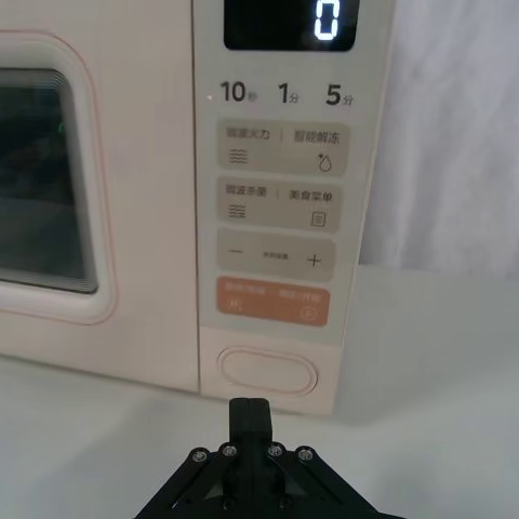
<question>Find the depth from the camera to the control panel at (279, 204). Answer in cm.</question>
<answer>Its depth is about 19.8 centimetres.</answer>
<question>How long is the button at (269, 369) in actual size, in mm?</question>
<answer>Maybe 57 millimetres.</answer>
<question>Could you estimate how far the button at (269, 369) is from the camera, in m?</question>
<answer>The button at (269, 369) sits about 0.241 metres away.</answer>
